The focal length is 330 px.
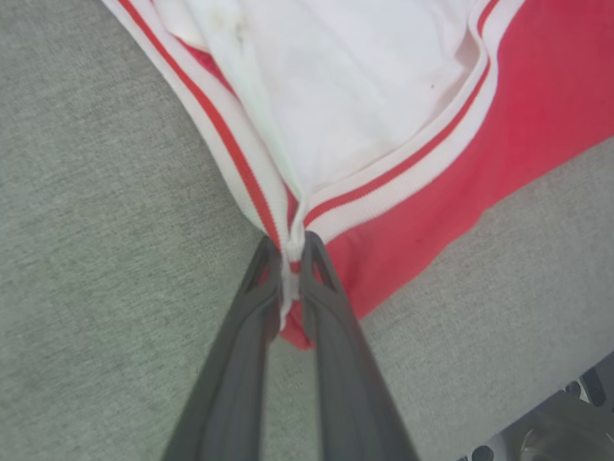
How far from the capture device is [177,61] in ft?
0.369

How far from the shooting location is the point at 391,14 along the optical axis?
0.403ft

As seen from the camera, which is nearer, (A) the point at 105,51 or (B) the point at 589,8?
(A) the point at 105,51

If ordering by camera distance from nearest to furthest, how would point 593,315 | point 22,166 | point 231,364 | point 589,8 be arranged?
point 231,364
point 22,166
point 589,8
point 593,315

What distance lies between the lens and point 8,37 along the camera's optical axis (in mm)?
113

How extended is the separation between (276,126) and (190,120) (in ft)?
0.125

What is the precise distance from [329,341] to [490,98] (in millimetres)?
125

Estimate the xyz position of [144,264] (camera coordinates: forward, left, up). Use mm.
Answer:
(121, 61, -13)

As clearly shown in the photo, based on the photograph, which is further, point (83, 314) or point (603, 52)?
point (603, 52)

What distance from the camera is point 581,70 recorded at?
14.5 cm

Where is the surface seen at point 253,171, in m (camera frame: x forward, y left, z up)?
(0.109, 0.018, 0.020)

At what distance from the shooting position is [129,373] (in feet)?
0.401

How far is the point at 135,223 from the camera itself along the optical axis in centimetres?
12.0

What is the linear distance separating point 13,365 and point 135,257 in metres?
0.060

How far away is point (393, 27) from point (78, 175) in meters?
0.133

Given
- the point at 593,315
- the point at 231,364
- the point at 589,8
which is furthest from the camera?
the point at 593,315

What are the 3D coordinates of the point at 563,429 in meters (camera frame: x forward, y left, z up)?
(0.353, -0.287, -0.222)

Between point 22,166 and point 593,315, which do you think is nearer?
point 22,166

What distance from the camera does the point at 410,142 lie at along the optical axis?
0.411 feet

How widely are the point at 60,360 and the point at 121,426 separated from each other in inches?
1.35

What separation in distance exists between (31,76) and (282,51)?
95mm

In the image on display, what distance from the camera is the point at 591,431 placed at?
1.049 ft

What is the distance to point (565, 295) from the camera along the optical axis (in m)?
0.162
